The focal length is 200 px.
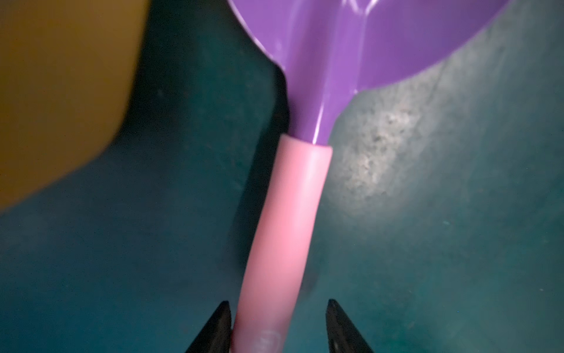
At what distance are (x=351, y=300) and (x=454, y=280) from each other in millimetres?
55

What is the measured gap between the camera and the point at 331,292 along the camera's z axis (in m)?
0.11

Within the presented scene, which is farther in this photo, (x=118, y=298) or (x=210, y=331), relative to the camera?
(x=118, y=298)

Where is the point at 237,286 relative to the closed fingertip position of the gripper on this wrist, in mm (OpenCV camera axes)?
(-23, 2, 15)

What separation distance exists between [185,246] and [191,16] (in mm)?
86

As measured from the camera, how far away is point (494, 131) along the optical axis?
70 mm

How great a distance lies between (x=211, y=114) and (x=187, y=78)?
0.01m

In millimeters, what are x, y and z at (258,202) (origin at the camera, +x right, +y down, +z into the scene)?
(-9, 7, 85)

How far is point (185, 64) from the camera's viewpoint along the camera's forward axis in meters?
0.06

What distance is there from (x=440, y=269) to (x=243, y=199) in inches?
4.19

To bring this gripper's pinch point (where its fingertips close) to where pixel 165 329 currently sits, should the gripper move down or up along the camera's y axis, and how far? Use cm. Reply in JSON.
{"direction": "down", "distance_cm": 4.0}

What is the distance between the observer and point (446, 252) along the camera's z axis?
0.317ft

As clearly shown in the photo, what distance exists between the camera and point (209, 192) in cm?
8.3

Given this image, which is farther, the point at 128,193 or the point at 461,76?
the point at 128,193

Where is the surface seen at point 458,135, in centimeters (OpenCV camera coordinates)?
(6.4, -1.7, 7.1)

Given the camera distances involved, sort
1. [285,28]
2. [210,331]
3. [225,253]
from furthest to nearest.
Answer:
[225,253], [210,331], [285,28]

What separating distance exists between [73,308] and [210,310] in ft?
0.29

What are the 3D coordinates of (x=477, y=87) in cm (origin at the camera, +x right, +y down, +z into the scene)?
(6.3, -2.9, 6.3)

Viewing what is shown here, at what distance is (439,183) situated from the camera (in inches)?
3.13

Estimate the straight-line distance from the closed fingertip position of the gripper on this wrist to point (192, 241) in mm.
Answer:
49

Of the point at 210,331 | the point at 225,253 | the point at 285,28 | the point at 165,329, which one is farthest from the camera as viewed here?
the point at 165,329

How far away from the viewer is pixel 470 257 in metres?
0.10

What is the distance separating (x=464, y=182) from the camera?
7.9cm

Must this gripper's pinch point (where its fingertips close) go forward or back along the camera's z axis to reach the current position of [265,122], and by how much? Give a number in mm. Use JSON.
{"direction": "back", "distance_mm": 26}

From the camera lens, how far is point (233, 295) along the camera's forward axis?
0.11 m

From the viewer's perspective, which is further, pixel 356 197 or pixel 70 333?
pixel 70 333

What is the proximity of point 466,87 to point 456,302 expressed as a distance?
0.11 meters
